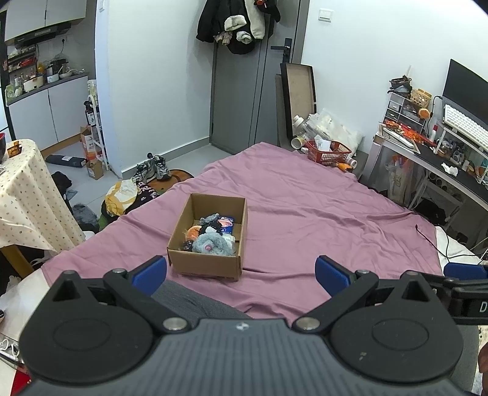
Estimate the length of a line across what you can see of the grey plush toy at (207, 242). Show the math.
Physical size ≈ 7.8 cm
Endpoints: (193, 241), (228, 245)
Size in pixels = √((228 - 193)² + (245 - 241)²) = 35 px
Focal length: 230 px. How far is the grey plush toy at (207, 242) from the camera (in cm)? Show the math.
Depth = focal length × physical size / size in pixels = 230 × 7.8 / 35 = 51.3 cm
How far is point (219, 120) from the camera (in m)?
1.908
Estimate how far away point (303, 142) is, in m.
1.151
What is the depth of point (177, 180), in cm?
156.3
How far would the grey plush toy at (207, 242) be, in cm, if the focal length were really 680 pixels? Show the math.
Depth = focal length × physical size / size in pixels = 680 × 7.8 / 35 = 151.5 cm
